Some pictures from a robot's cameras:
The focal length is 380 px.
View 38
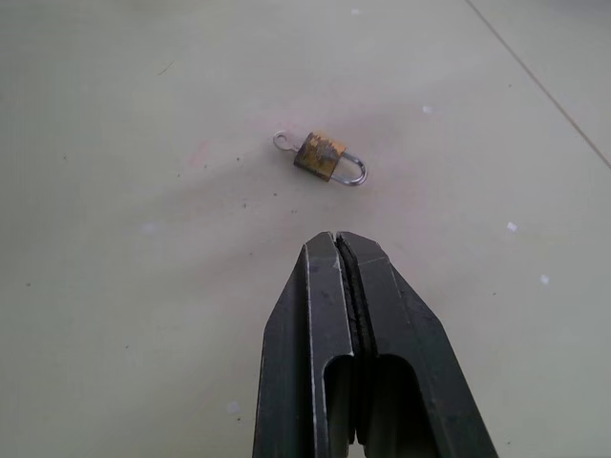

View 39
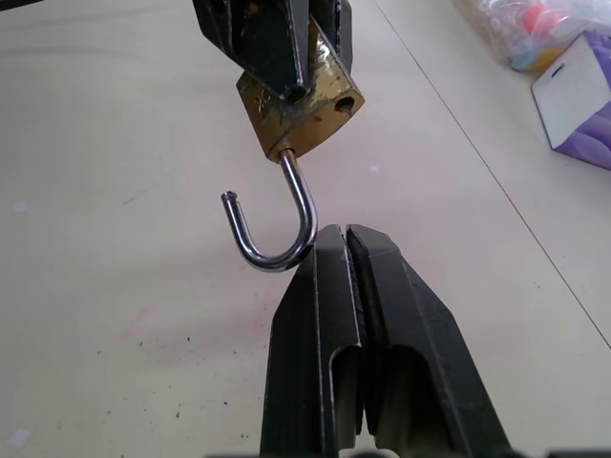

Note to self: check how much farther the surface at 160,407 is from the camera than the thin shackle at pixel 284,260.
2.4 inches.

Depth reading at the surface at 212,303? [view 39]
6.5 inches.

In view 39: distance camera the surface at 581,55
11.7 inches.

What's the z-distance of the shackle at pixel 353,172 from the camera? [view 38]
8.9 inches.

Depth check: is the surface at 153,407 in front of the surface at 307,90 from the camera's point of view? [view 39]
No.

